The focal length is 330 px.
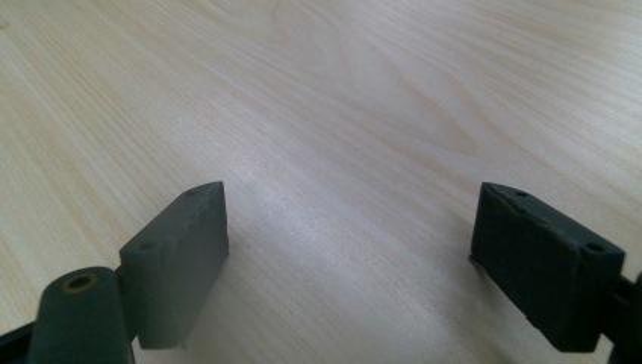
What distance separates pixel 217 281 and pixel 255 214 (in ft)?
0.077

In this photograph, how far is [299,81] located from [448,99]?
62 millimetres

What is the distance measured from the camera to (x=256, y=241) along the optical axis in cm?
10.4

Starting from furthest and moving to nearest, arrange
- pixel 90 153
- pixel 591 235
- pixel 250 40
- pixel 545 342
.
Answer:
1. pixel 250 40
2. pixel 90 153
3. pixel 545 342
4. pixel 591 235

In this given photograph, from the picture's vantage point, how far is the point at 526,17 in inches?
6.28

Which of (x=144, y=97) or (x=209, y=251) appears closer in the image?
(x=209, y=251)

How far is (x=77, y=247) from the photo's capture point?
4.08 inches

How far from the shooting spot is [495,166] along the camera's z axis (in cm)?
11.8

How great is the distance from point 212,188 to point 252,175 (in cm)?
3.2

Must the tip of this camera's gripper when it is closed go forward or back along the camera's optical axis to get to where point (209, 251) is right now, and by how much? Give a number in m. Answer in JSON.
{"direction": "back", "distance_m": 0.033}

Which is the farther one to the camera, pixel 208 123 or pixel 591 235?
pixel 208 123

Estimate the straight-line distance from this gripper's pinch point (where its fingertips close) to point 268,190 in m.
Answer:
0.027

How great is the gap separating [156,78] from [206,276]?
101 millimetres

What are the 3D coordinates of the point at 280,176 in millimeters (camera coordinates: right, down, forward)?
(-14, -2, 116)

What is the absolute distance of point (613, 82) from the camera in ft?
0.454

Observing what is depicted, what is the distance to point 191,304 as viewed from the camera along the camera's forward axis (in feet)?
0.227

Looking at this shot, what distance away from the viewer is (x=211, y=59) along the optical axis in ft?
0.476

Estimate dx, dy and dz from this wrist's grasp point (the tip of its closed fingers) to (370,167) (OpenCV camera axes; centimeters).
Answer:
(0.9, -1.2, 0.5)

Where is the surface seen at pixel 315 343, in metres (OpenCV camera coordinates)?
(-0.001, 0.044, 0.090)

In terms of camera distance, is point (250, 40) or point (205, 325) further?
point (250, 40)

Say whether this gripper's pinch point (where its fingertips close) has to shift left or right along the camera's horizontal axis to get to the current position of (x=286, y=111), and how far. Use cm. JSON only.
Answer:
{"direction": "left", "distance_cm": 2.2}

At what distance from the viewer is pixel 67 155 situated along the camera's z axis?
12.1cm

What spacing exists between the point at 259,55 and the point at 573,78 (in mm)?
136

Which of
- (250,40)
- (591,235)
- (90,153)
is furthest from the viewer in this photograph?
(250,40)

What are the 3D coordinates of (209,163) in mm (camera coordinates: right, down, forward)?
(-40, -7, 119)

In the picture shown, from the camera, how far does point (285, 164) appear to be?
11.8 cm

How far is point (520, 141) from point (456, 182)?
33 mm
